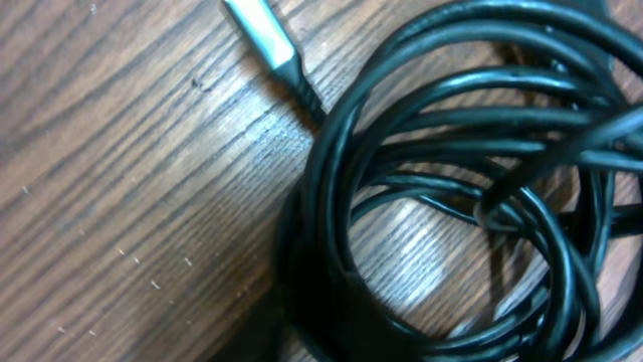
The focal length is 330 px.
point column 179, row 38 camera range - 10.8 cm.
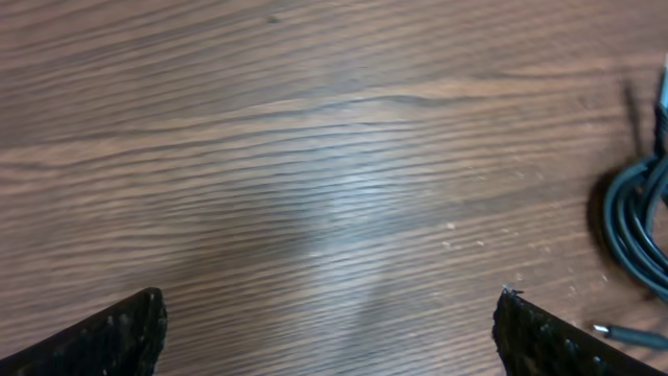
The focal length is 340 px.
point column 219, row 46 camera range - 18.6 cm.
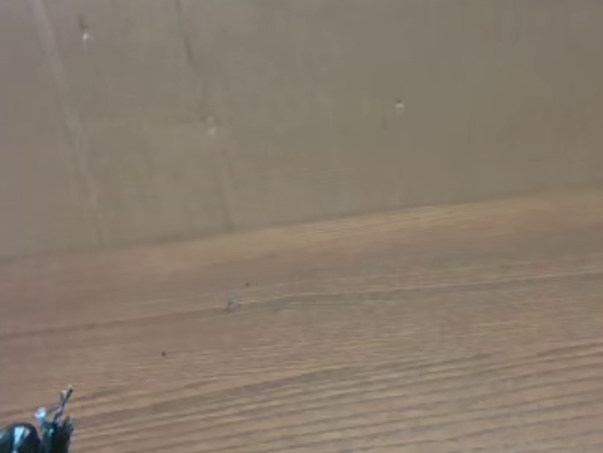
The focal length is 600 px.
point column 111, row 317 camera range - 53.3 cm.
